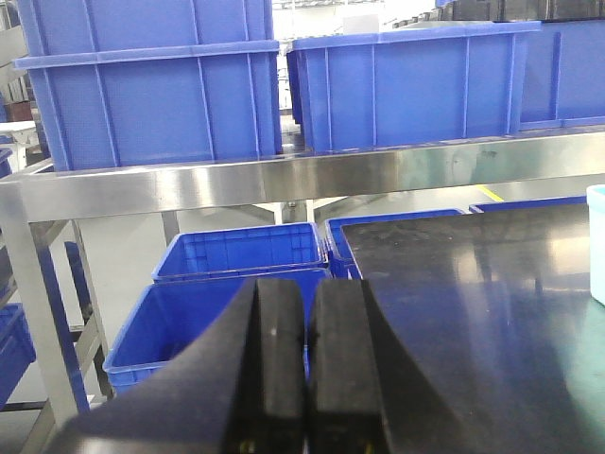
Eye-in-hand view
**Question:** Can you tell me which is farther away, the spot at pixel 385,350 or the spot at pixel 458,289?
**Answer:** The spot at pixel 458,289.

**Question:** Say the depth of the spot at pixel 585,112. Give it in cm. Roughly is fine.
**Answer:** 80 centimetres.

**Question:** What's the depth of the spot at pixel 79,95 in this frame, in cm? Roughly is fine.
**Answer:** 64 centimetres.

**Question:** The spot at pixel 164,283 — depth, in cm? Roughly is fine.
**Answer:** 108 centimetres.

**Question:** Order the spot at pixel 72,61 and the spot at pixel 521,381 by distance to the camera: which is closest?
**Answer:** The spot at pixel 521,381.

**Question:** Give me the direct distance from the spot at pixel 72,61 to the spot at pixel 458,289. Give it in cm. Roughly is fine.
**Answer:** 55 centimetres.

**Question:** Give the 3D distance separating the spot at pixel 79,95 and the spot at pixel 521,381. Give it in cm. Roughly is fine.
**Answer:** 61 centimetres.

